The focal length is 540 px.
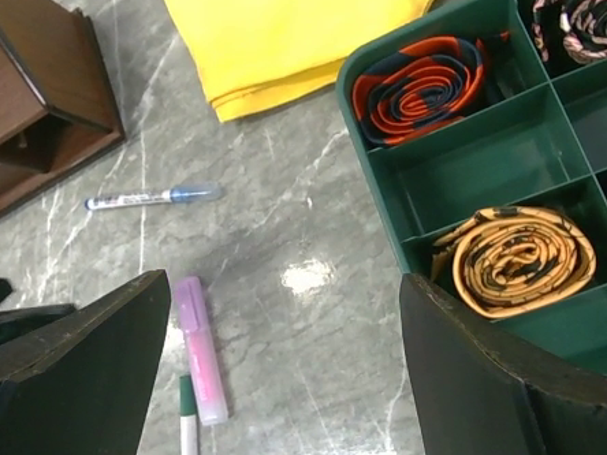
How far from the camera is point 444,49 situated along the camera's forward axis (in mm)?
344

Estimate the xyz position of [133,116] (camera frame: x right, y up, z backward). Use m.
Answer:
(-0.156, 0.102, -0.489)

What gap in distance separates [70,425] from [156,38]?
0.462 m

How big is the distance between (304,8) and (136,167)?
20.4 cm

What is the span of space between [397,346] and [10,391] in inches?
13.59

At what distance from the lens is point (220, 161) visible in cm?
45.5

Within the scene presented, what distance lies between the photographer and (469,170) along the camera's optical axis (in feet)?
1.260

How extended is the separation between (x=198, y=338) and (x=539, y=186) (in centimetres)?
28.5

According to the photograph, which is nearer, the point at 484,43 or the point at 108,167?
the point at 484,43

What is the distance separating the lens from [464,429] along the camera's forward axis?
90 mm

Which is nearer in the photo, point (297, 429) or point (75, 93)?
point (297, 429)

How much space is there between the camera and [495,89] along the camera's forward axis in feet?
1.158

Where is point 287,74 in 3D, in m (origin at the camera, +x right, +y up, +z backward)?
(-0.012, 0.116, -0.404)

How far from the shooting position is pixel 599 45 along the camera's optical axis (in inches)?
12.44

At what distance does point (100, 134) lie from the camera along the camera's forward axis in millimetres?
477

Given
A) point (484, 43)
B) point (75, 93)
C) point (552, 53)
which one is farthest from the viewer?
point (75, 93)

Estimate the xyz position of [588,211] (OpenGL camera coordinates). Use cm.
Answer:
(18.2, 1.1, -34.2)

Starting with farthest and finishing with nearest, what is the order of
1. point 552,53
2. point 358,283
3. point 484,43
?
point 358,283 → point 484,43 → point 552,53

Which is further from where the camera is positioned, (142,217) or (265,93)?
(142,217)

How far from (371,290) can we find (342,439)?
0.112m

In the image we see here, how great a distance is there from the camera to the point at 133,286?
5.04 inches

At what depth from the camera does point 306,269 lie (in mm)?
420

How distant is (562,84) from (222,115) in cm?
24.9
